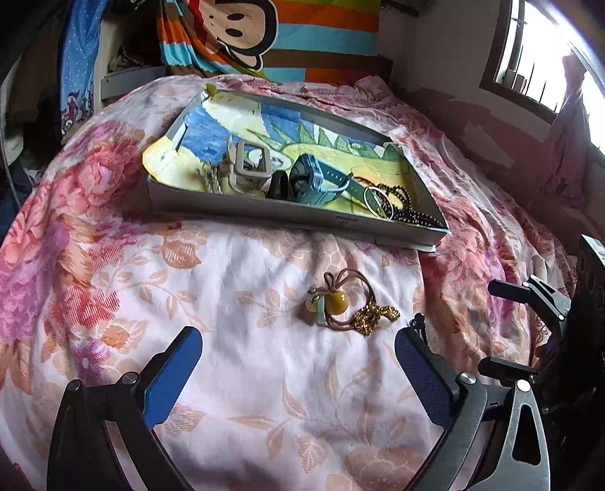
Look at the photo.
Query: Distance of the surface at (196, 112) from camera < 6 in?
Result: No.
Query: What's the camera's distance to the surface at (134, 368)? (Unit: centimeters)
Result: Around 9.1 cm.
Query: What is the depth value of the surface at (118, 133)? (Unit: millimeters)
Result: Around 222 mm.
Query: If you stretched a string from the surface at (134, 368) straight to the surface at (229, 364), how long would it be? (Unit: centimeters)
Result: Around 5.8 cm.
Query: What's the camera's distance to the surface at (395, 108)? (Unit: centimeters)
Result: Around 108.4 cm.
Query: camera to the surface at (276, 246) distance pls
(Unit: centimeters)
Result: Around 19.3 cm.
